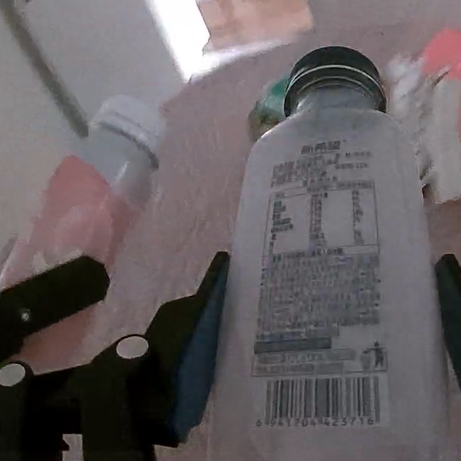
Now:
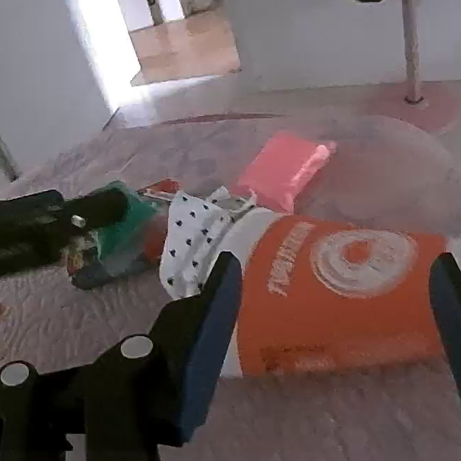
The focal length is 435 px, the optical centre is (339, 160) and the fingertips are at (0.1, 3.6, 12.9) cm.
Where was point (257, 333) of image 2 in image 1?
out of view
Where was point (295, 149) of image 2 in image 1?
[460, 39]
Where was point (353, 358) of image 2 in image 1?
out of view
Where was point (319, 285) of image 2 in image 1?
out of view
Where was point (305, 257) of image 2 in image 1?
out of view
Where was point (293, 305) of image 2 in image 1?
out of view
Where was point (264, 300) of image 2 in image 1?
out of view
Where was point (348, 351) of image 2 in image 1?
out of view
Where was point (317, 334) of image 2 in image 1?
out of view
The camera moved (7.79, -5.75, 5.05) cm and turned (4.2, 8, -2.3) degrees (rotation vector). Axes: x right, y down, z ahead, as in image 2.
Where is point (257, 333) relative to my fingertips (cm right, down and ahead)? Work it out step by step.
Match in image 1: out of view, so can't triangulate
Depth ≈ 16.9 cm
Right of the camera ≈ -3.4 cm
Down from the camera ≈ 7.2 cm
From the fingertips = (right, down, depth) - fingertips = (-3.4, 7.2, 16.9) - (0.1, 3.6, 12.9) = (-3.5, 3.6, 4.0) cm
Between the fingers? no
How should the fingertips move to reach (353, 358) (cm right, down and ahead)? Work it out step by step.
Match in image 1: out of view, so can't triangulate
Depth ≈ 16.6 cm
Right of the camera ≈ 0.5 cm
Down from the camera ≈ 8.1 cm
From the fingertips = (right, down, depth) - fingertips = (0.5, 8.1, 16.6) - (0.1, 3.6, 12.9) = (0.4, 4.5, 3.7) cm
Between the fingers? no
